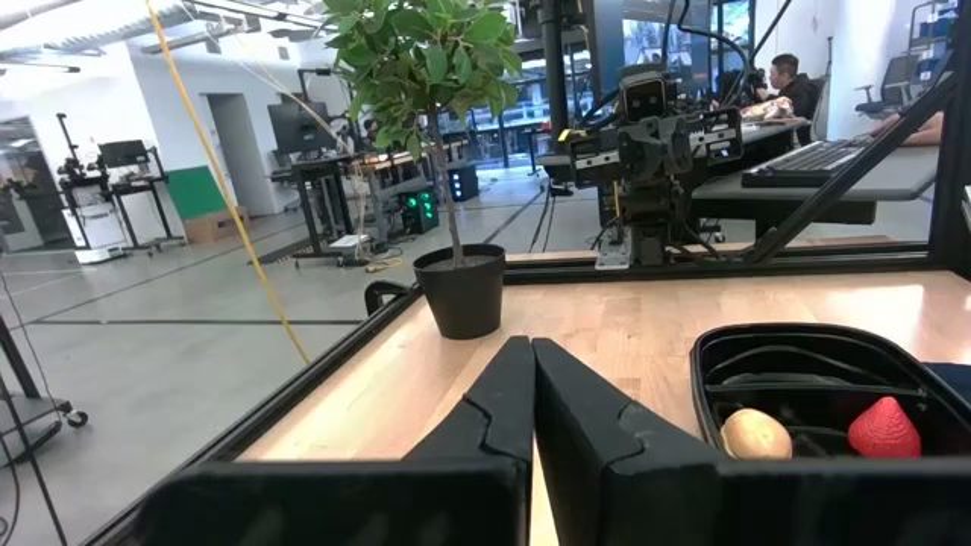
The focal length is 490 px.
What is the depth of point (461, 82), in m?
0.524
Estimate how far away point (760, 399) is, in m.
0.366
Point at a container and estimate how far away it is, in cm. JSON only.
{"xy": [821, 364], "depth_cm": 39.9}
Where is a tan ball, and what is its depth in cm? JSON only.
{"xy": [754, 434], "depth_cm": 32.3}
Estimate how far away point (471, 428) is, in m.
0.066
